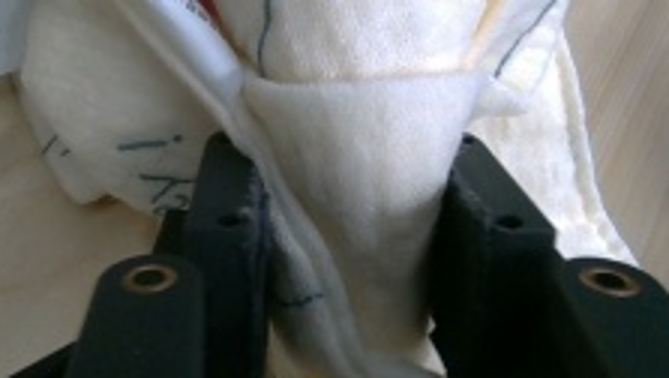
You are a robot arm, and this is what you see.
Tell me how far into the scene the cloth at <352, 166> sits, measured from the camera. I need it in mm. No need to be exact. Answer: ~82 millimeters
Is the spot at pixel <382, 355> more than 70 millimeters from where the picture was taken? Answer: yes
the depth at the spot at pixel <343, 172>, in mm? No need to be exact. Answer: ~82 millimeters
